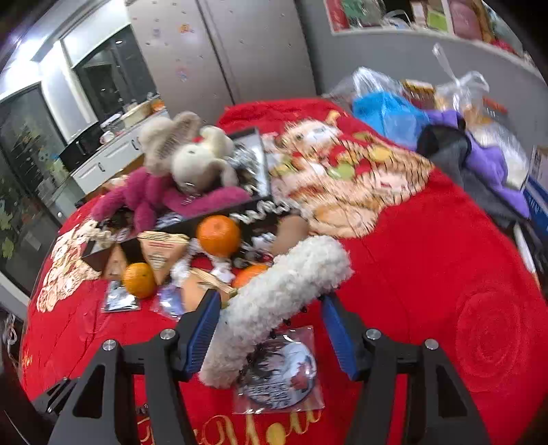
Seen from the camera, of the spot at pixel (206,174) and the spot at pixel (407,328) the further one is the spot at pixel (206,174).
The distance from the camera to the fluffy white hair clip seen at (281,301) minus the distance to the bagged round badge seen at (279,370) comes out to -0.02 m.
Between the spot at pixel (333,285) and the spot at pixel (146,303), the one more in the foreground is the spot at pixel (333,285).
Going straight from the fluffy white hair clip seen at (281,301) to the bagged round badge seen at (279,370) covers 0.06 m.
